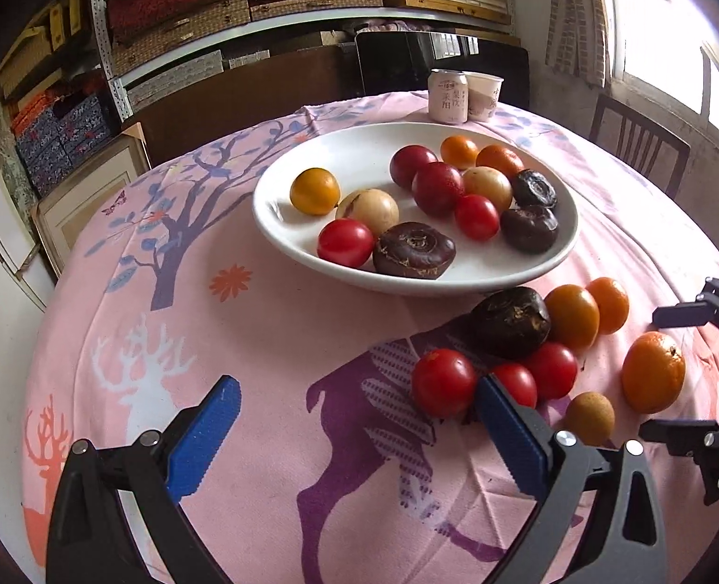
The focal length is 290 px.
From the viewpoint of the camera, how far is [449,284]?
0.123 metres

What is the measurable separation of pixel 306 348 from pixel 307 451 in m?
0.056

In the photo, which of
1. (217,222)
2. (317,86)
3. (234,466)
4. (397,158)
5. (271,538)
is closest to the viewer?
(271,538)

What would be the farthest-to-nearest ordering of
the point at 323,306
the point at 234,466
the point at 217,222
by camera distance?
the point at 217,222
the point at 323,306
the point at 234,466

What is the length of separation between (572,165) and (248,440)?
0.449 m

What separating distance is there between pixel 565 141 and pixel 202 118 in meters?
1.101

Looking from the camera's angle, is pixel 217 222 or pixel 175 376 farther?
pixel 217 222

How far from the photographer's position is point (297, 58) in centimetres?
79.5

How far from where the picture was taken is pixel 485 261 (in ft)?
0.559

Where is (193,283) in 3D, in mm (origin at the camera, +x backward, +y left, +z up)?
(-194, 127, 7)

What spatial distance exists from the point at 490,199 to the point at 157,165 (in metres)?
1.151

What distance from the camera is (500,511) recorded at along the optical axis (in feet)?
0.283

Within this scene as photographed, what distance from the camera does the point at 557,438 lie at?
62mm

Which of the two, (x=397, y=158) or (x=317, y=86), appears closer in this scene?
(x=397, y=158)

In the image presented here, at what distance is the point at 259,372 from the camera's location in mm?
144

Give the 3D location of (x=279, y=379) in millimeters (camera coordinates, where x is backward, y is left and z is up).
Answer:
(-141, 42, -46)

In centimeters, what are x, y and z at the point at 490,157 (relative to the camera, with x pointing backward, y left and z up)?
(-20.3, -10.9, 11.3)

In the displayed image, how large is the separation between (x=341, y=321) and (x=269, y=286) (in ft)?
0.189

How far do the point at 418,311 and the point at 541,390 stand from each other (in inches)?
3.19

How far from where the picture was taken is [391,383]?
5.34 inches

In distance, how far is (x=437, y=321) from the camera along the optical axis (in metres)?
0.155

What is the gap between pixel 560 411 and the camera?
0.111 metres

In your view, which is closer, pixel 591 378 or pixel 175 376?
pixel 591 378
